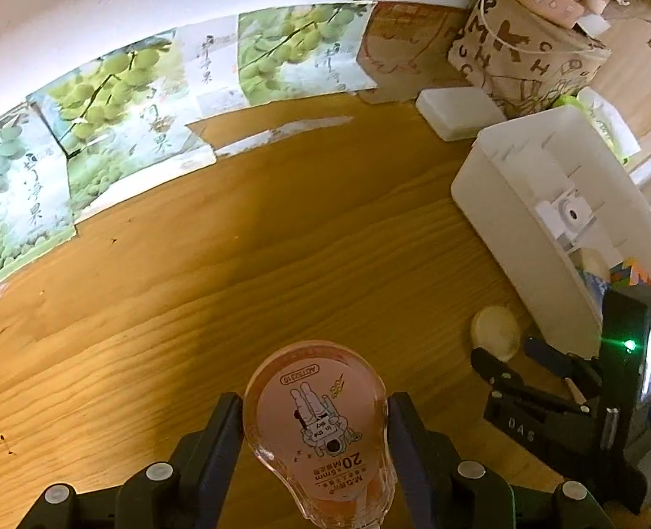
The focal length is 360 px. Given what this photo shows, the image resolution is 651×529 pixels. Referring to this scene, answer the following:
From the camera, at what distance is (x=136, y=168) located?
12.36 inches

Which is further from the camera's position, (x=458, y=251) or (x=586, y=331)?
(x=458, y=251)

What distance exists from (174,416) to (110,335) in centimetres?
8.6

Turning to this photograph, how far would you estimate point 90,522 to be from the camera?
52mm

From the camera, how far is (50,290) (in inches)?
10.10

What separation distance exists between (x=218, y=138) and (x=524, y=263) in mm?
318

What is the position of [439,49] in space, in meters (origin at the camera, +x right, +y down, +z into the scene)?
(0.170, -0.326, 0.452)

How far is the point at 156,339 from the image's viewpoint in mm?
259

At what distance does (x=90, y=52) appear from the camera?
0.23m

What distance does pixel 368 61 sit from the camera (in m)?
0.42

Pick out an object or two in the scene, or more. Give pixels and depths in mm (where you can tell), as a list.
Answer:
- wooden table (147, 327): 261 mm
- lettered fabric basket (523, 52): 340 mm
- white box (459, 111): 380 mm
- clear orange correction tape dispenser (321, 434)

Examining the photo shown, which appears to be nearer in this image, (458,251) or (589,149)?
(458,251)

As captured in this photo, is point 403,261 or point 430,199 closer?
point 403,261

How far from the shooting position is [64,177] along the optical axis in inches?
11.78

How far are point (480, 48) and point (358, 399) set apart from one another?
488 mm

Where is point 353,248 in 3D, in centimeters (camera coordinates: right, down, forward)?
(2.4, -1.5, 31.6)

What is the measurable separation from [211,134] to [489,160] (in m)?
0.27

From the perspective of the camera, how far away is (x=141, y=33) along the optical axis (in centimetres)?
24.7
